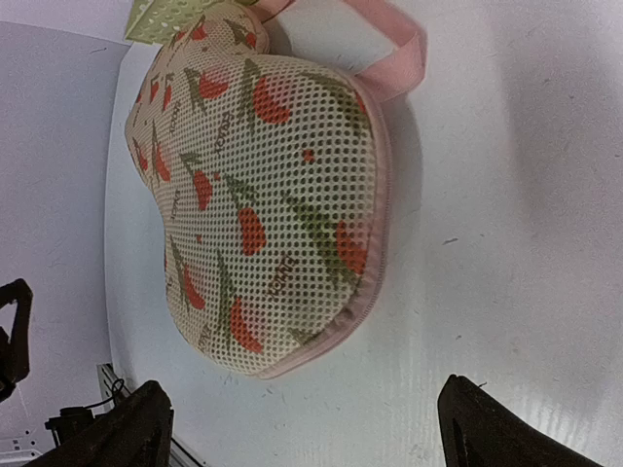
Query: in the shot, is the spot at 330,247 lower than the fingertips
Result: No.
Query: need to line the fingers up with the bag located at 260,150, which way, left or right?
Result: Left.
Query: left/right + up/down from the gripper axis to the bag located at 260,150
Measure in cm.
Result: 2.0 cm left; 5.7 cm up.
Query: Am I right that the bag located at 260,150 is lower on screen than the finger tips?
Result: No.
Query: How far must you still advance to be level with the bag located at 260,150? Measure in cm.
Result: Approximately 8.7 cm.
